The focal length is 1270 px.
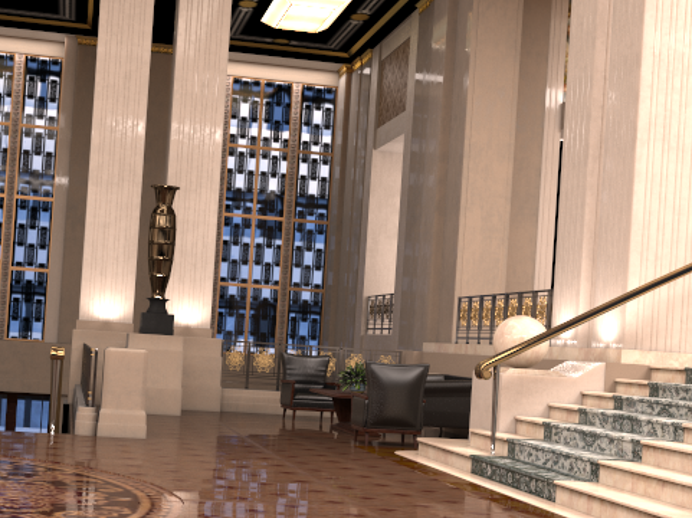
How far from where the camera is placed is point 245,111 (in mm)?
24651

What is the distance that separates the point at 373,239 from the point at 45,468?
14232 mm

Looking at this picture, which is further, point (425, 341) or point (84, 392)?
point (425, 341)

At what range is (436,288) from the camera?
1762 centimetres

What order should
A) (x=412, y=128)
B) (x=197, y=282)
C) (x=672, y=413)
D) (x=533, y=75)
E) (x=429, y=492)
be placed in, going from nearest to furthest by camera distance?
(x=429, y=492) < (x=672, y=413) < (x=197, y=282) < (x=533, y=75) < (x=412, y=128)

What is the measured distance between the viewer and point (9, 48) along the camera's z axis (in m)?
23.7

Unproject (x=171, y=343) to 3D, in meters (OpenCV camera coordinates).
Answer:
(-2.10, 1.02, 15.21)

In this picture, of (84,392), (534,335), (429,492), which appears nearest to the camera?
(429,492)

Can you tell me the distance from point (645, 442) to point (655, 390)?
2.02m

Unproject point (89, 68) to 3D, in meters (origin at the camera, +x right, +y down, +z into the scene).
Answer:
(-4.72, -3.50, 23.45)

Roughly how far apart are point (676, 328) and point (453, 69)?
7390 millimetres

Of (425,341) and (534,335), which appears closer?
(534,335)

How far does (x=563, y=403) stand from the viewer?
1109 centimetres

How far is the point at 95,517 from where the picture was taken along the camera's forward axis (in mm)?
6392

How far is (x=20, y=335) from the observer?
23495 mm

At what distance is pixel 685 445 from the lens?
8.32 m

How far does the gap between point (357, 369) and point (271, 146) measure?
11116 mm

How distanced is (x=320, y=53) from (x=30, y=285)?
6.96 m

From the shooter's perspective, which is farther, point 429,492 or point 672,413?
point 672,413

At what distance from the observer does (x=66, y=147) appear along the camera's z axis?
76.5 feet

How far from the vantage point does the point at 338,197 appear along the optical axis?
24.3 metres

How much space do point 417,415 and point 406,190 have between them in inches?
313

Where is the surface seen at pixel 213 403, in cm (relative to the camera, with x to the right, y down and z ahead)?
(-175, 191, 1658)
